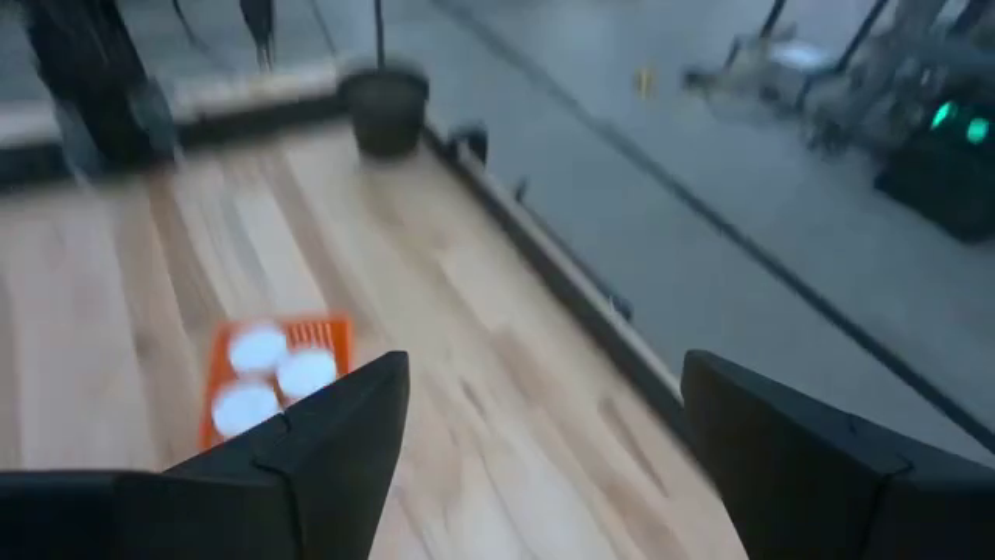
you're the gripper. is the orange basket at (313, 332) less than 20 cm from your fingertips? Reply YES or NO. NO.
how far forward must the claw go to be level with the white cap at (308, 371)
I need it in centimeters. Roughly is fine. The forward distance from the fingertips along the approach axis to the white cap at (308, 371) is 26 cm.
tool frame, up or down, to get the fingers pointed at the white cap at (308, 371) In the gripper frame, the vertical direction toward the white cap at (308, 371) is down.
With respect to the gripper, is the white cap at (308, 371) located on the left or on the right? The lateral correction needed for the white cap at (308, 371) is to the left.
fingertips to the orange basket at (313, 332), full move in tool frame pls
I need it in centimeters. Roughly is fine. In the end effector's frame, the offset from the fingertips to the orange basket at (313, 332) is 18 cm left, 15 cm down and 33 cm forward.
